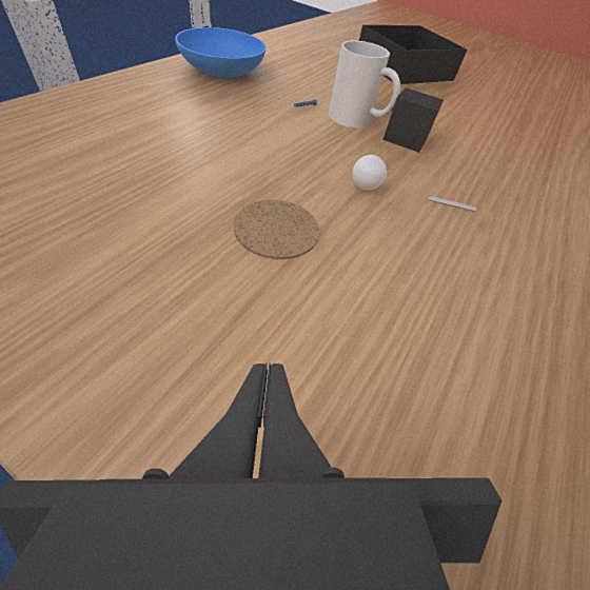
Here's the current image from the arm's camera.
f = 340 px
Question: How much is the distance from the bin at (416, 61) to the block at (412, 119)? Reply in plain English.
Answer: ~11.3 inches

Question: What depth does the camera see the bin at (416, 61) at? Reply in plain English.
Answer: Looks like 26.9 inches.

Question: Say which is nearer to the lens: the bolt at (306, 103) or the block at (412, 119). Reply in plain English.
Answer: The block is nearer.

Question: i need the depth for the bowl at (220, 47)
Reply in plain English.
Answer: About 26.1 inches.

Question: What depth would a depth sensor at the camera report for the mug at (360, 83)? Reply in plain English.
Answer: That's 19.9 inches.

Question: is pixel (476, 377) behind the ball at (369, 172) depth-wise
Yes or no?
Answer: no

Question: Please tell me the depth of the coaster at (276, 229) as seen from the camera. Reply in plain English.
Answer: That's 14.6 inches.

